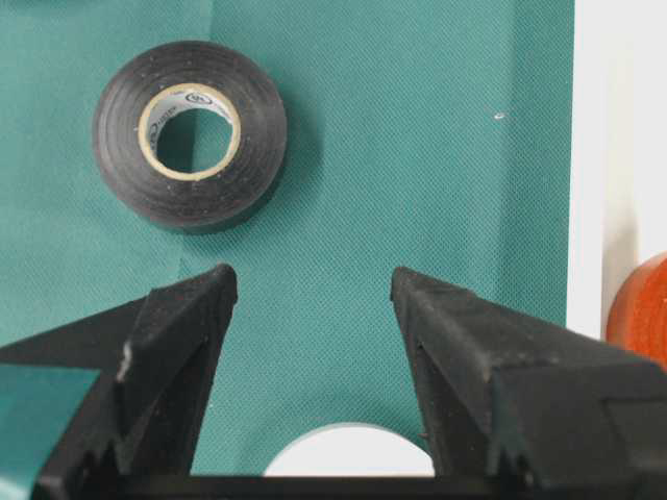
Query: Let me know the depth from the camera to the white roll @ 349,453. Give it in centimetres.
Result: ~23.0 centimeters
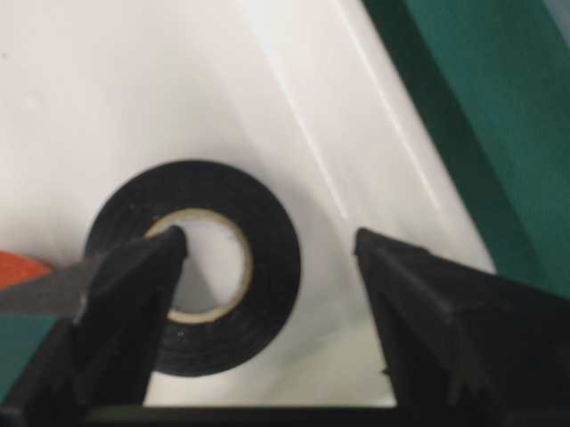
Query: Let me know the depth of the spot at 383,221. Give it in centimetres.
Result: ~20.4 centimeters
